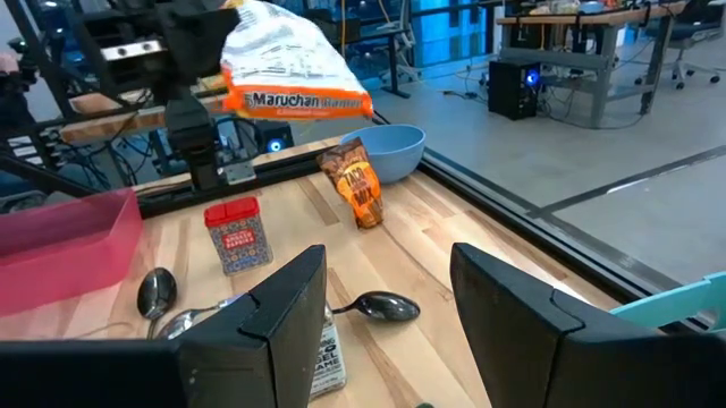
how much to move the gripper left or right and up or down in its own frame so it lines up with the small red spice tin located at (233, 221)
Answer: Move the gripper 16.5 centimeters left and 12.4 centimeters down.
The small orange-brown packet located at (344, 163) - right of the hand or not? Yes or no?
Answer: No.
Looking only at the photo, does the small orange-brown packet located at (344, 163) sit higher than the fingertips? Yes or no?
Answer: Yes.
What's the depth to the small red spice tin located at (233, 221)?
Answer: It's about 44.4 centimeters away.
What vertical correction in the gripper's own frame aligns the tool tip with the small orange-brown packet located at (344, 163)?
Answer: It's 7.6 centimeters down.
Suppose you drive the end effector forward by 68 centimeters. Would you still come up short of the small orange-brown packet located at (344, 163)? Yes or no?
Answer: No.
